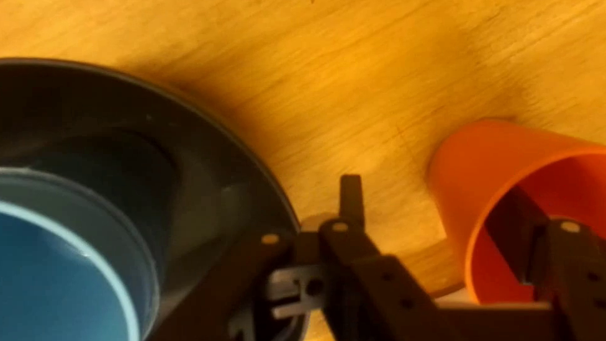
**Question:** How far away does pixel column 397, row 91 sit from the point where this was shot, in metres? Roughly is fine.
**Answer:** Roughly 0.21 metres.

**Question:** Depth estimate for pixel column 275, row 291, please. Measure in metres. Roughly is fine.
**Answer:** Roughly 0.11 metres.

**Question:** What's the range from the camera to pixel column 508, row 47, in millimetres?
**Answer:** Roughly 208 millimetres.

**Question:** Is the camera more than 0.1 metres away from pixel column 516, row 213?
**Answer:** Yes.

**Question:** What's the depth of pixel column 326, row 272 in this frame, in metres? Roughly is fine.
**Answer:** Roughly 0.12 metres.

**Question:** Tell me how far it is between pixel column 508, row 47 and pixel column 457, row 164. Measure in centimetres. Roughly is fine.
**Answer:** Roughly 7 centimetres.

